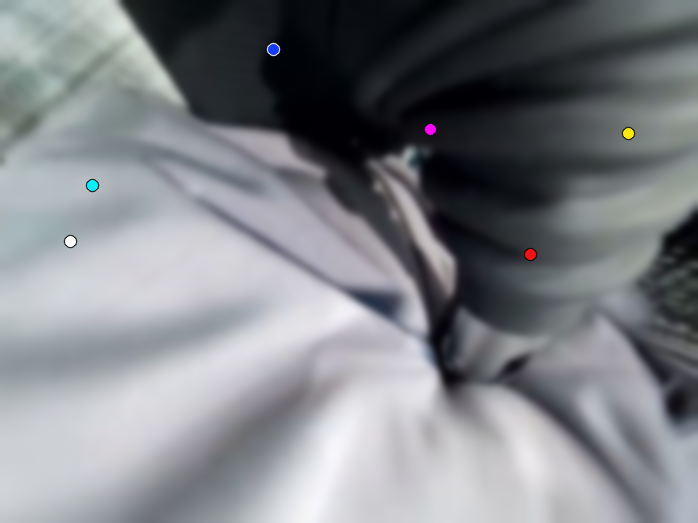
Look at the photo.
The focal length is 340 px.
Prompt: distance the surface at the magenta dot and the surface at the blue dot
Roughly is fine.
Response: 36 millimetres

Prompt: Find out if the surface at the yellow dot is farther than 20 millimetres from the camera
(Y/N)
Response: Y

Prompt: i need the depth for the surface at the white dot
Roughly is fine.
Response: 74 millimetres

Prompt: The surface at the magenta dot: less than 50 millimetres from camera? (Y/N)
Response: N

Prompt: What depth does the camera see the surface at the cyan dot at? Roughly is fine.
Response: 83 millimetres

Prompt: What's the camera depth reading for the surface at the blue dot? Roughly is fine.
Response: 69 millimetres

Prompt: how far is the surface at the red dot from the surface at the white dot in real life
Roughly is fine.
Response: 97 millimetres

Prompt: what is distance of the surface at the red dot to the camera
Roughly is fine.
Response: 70 millimetres

